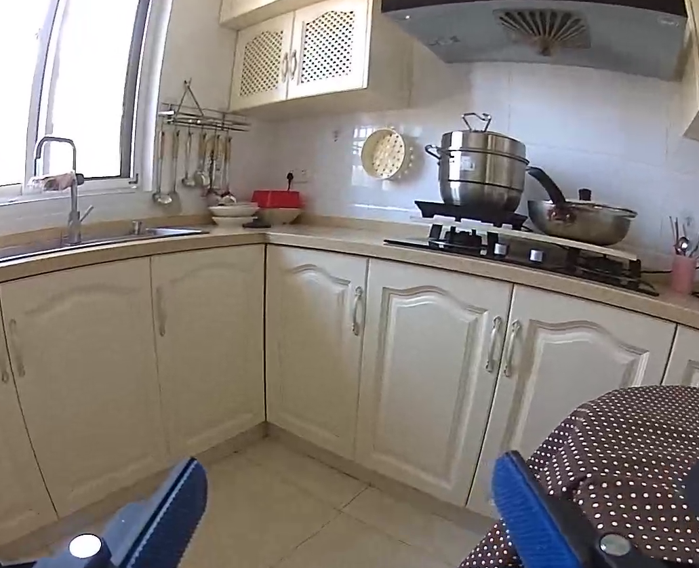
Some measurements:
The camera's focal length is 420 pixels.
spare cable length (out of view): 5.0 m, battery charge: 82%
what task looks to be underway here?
No clear task is underway; the gripper is just open and facing a kitchen.
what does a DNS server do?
Translates domain names to IP addresses
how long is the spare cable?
The spare cable is 5.0 m long.
Where along the depth axis is the pale counter @ [331, 237], counting from the camera? Answer in centimetres. Answer in a sentence.
Seen from the camera, the pale counter @ [331, 237] lies at a depth of 123.5 centimeters.
I'd like to know the distance between the surface at [118, 287] and the tiled floor @ [276, 525]. Answer in centimetres. Answer in a sentence.
The surface at [118, 287] and the tiled floor @ [276, 525] sit about 79.9 centimeters from each other.
Of the two, the surface at [323, 523] and the surface at [268, 419], which is closest to the camera? Answer in a sentence.
Of the surface at [323, 523] and the surface at [268, 419], the shallower in depth is the surface at [323, 523].
Is the tiled floor @ [276, 525] more in the foreground than the surface at [382, 187]? Write 1 for yes and 0 for no.
1
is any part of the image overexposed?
Yes, the window at the upper left is blown out to white.
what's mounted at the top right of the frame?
It's a range hood with a fan-shaped vent pattern.
